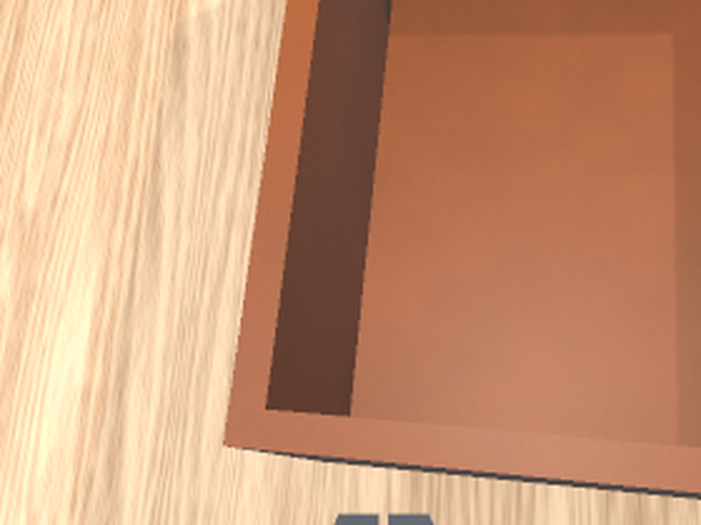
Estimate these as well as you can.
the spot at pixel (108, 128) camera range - 25.9 centimetres.
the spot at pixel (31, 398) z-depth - 24.0 centimetres.
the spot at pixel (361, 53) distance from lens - 20.9 centimetres.
